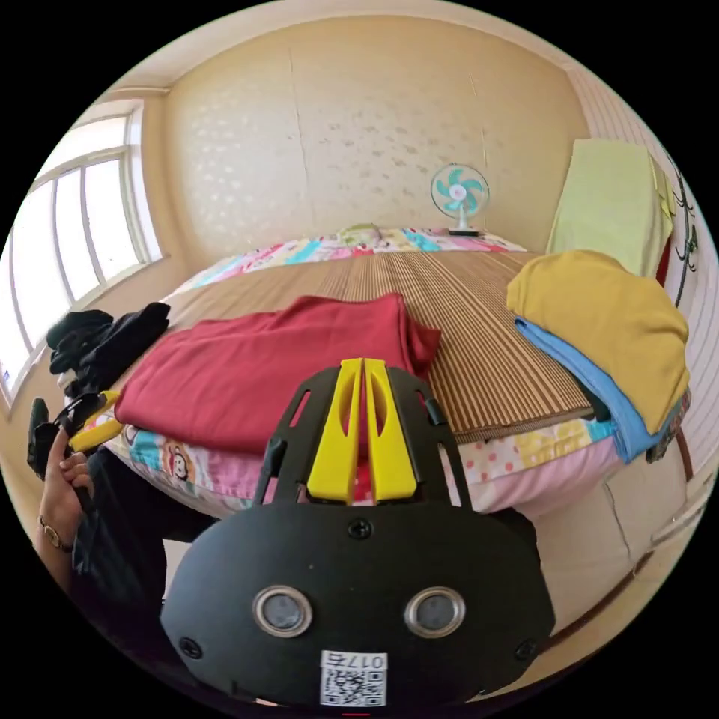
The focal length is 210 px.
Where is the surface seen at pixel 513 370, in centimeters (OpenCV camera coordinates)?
(25.1, 0.5, 29.2)

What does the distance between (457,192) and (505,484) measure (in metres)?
1.69

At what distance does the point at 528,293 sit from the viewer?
31.4cm

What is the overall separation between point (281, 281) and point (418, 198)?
142.1cm

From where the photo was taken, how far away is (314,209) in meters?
1.44

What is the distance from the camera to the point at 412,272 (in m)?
0.67

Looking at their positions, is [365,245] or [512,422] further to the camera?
[365,245]

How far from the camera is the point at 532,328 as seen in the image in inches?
12.82

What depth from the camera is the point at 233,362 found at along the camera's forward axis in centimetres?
32.9

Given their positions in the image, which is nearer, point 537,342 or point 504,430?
point 504,430

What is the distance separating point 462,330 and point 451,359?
0.346 feet

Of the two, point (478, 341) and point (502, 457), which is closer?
point (502, 457)

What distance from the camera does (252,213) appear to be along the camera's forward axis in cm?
141.7

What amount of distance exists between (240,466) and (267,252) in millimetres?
1700

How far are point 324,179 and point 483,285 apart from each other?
5.257ft

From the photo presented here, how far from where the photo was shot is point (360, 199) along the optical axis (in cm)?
139.5

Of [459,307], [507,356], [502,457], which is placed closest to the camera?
[502,457]

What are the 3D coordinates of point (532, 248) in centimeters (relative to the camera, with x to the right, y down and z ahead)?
(165.6, -114.0, 141.3)

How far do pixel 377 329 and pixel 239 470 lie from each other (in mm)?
306

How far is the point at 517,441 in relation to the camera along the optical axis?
209mm

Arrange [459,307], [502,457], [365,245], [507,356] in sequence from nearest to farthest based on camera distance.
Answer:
[502,457] < [507,356] < [459,307] < [365,245]

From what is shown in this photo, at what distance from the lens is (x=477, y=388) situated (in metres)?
0.28

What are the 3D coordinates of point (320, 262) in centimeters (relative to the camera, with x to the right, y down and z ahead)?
(-19.3, -50.7, 93.8)
